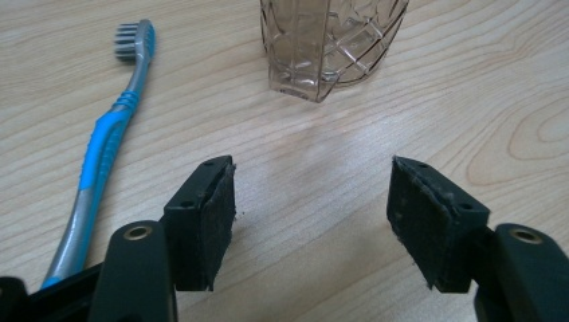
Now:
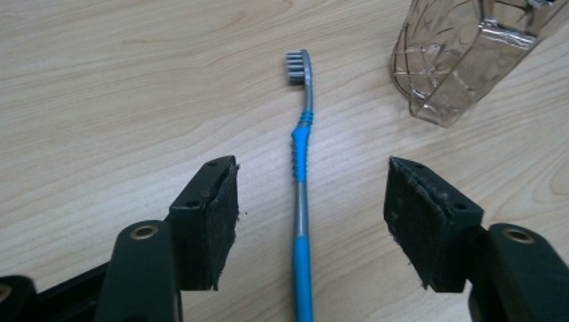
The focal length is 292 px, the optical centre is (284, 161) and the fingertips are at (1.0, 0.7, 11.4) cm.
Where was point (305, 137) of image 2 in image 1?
[109, 128]
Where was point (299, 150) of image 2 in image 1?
[93, 146]
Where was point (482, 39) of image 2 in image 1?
out of view
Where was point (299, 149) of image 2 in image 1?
[94, 144]
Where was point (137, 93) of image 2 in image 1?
out of view
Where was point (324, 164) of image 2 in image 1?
[144, 163]
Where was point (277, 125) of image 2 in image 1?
[90, 115]
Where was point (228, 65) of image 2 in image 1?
[46, 43]
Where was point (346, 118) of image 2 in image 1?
[193, 102]
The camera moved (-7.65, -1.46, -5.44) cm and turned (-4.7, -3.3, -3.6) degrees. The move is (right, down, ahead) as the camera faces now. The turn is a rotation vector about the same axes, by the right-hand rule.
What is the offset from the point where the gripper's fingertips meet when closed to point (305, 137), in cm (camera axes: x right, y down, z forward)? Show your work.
Match in image 1: (109, 128)
Lens distortion: small
With the camera's turn undone = (109, 128) rotated by (4.7, 3.3, 3.6) degrees = (132, 95)
Disparity in x = 132 - 305 = -173 px
Pixels from centre = 132 - 284 = -152 px
Depth = (focal length * move right - pixels from centre * move ahead) / disparity = (292 * (-7.65) - (-152) * (-5.44)) / (-173) = (-2233.8 - 826.88) / (-173) = -3060.68 / (-173) = 17.7 cm
Right of the camera = (x - centre x) * depth / focal length = (305 - 284) * 17.7 / 292 = 1.3 cm
Down from the camera = (y - centre y) * depth / focal length = (137 - 161) * 17.7 / 292 = -1.5 cm
From the fingertips = (right, down, depth) - fingertips = (1.3, -1.5, 17.7) - (1.0, 0.7, 11.4) = (0.3, -2.2, 6.3) cm
Is that point where the fingertips would close? no
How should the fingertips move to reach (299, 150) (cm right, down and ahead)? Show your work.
Match in image 1: (93, 146)
Lens distortion: small
With the camera's turn undone = (93, 146) rotated by (4.7, 3.3, 3.6) degrees = (117, 112)
Disparity in x = 117 - 299 = -182 px
Pixels from centre = 117 - 284 = -167 px
Depth = (focal length * move right - pixels from centre * move ahead) / disparity = (292 * (-7.65) - (-167) * (-5.44)) / (-182) = (-2233.8 - 908.48) / (-182) = -3142.28 / (-182) = 17.3 cm
Right of the camera = (x - centre x) * depth / focal length = (299 - 284) * 17.3 / 292 = 0.9 cm
Down from the camera = (y - centre y) * depth / focal length = (150 - 161) * 17.3 / 292 = -0.7 cm
From the fingertips = (right, down, depth) - fingertips = (0.9, -0.7, 17.3) - (1.0, 0.7, 11.4) = (-0.1, -1.4, 5.9) cm
Is that point where the fingertips would close? no
